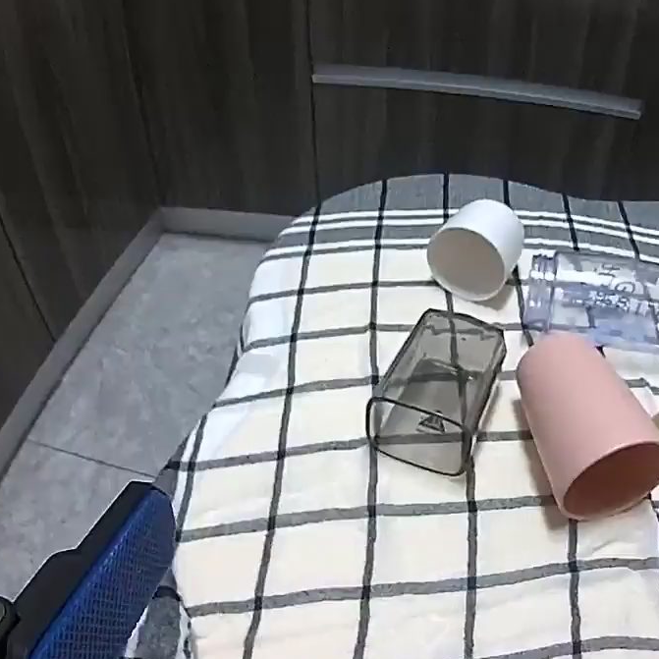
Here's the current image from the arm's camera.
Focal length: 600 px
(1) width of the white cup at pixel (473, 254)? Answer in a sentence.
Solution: From the image, the width of the white cup at pixel (473, 254) is estimated at 2.5 inches.
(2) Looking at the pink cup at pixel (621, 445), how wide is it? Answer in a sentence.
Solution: The width of the pink cup at pixel (621, 445) is 2.6 inches.
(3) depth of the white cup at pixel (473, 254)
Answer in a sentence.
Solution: Measured from the camera, the white cup at pixel (473, 254) is 18.7 inches away.
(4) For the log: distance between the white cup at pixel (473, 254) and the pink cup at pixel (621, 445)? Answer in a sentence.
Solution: The white cup at pixel (473, 254) and the pink cup at pixel (621, 445) sit about 8.4 inches from each other.
